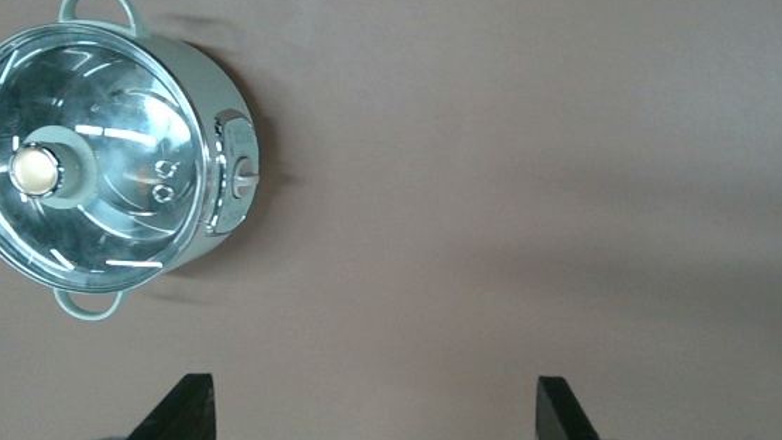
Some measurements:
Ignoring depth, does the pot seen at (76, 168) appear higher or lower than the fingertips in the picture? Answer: Higher
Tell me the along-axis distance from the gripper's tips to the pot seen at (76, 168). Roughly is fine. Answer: 0.29 metres
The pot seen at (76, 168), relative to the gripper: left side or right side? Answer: Left
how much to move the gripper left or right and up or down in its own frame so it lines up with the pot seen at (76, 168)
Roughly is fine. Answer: Left by 0.26 metres, then up by 0.06 metres
